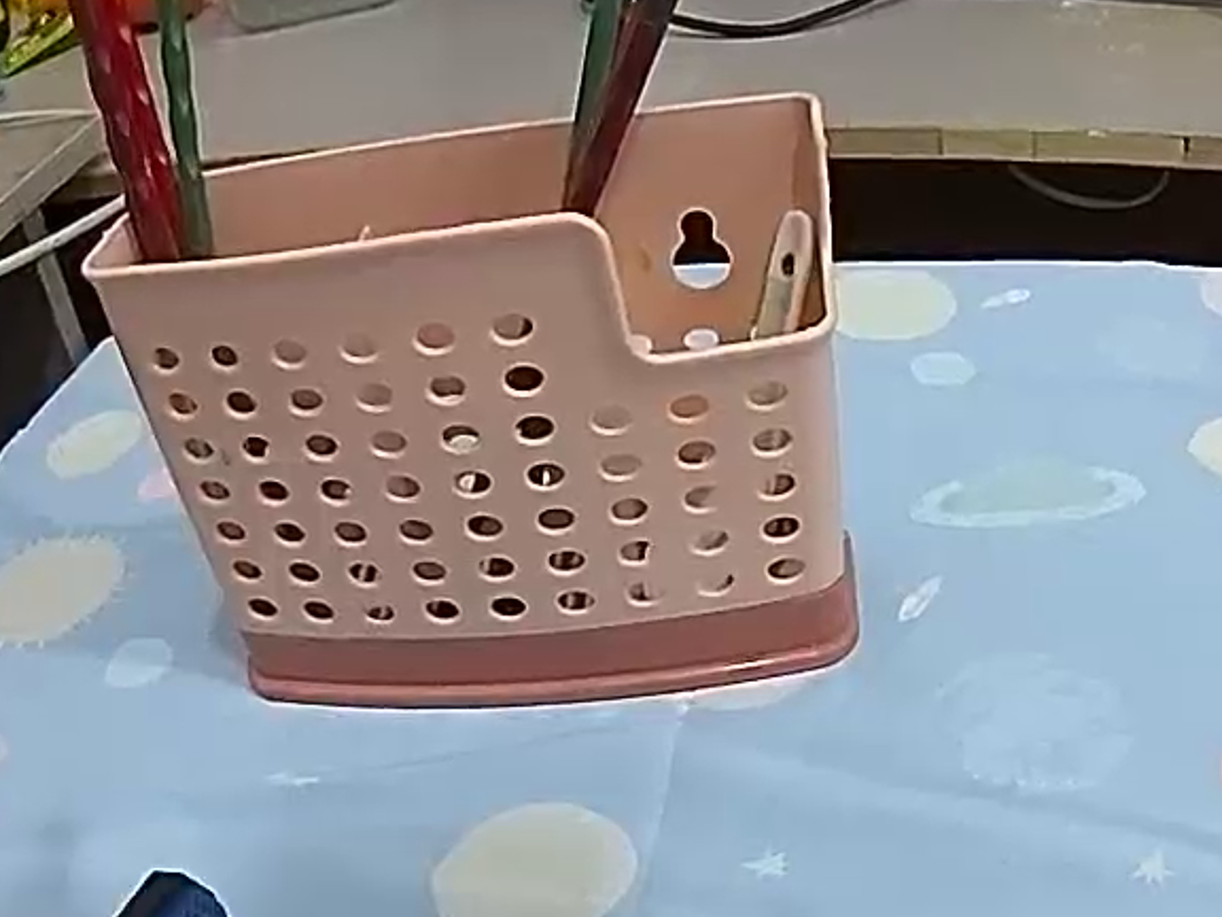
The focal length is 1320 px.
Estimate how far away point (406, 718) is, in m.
0.367
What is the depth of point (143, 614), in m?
0.411
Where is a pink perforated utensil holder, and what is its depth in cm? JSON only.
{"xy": [480, 440], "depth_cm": 31.7}
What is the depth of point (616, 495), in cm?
33.0
